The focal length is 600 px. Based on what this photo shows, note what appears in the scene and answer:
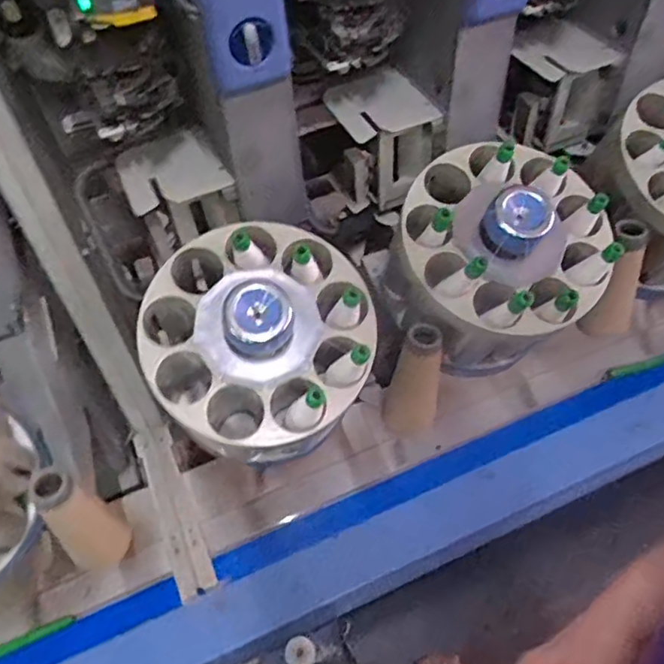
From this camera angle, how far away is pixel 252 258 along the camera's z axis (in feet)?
2.17

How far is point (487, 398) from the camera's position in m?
1.35

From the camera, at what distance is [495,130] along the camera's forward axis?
44.67 inches

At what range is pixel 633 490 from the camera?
1.20 meters

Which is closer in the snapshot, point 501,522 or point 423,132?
point 423,132

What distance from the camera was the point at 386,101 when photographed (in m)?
0.90

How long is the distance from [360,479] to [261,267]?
27.97 inches

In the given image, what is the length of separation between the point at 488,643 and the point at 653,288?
0.87 metres

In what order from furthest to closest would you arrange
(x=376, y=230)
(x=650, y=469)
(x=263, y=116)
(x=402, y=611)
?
(x=402, y=611) > (x=650, y=469) > (x=376, y=230) > (x=263, y=116)

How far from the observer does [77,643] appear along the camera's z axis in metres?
1.06

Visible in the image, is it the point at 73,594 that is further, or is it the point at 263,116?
the point at 73,594

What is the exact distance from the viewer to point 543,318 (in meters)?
0.67

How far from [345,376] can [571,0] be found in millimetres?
856

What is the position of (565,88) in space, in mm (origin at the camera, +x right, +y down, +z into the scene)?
(396, -413, 1034)

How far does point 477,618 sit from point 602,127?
1.05 meters

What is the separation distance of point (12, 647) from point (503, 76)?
1.30 metres

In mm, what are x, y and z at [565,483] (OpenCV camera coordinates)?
(441, 286, 1140)

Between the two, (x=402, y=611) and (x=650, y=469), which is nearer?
(x=650, y=469)

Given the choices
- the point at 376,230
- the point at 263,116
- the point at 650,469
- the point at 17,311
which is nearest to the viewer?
the point at 263,116

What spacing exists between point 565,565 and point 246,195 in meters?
1.03

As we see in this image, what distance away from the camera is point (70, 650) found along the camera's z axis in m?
1.05

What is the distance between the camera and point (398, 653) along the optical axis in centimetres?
130.7

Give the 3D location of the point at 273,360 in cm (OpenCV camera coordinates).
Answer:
(-6.0, 2.9, 61.9)
